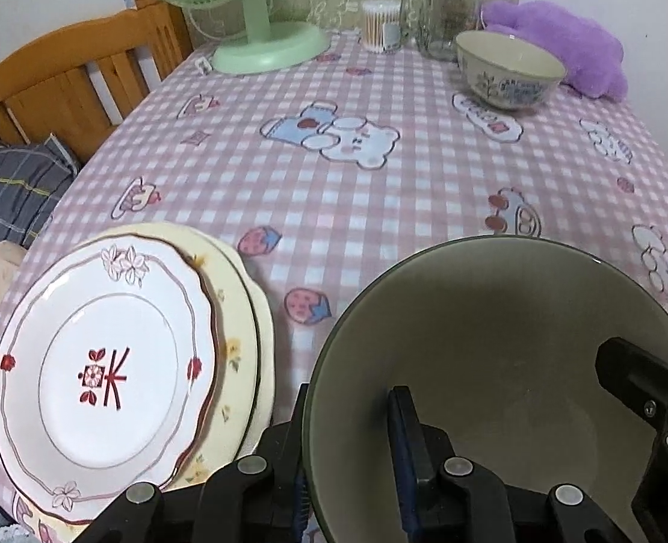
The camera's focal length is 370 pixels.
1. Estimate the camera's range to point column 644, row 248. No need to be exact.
24 centimeters
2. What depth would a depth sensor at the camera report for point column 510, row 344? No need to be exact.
13 centimeters
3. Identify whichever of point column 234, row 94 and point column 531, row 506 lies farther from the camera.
point column 234, row 94
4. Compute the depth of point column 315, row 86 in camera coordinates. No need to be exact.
39 centimeters
